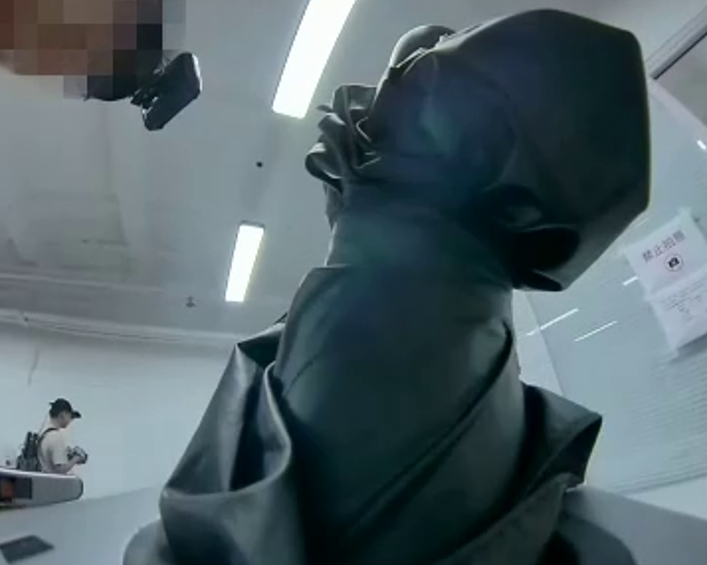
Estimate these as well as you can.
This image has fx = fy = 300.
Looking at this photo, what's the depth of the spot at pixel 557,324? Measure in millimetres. 1170 mm
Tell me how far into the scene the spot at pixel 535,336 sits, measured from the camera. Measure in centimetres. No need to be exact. 126 cm
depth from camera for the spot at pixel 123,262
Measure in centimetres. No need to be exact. 334 cm
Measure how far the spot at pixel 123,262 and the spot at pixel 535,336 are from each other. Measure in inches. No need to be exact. 169 in
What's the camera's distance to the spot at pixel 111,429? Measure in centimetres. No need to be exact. 238 cm
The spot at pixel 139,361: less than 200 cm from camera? no
